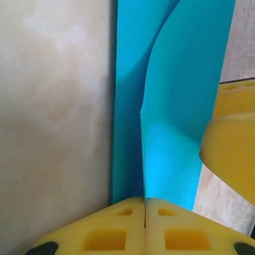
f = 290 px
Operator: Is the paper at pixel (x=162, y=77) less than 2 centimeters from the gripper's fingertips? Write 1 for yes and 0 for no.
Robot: 0
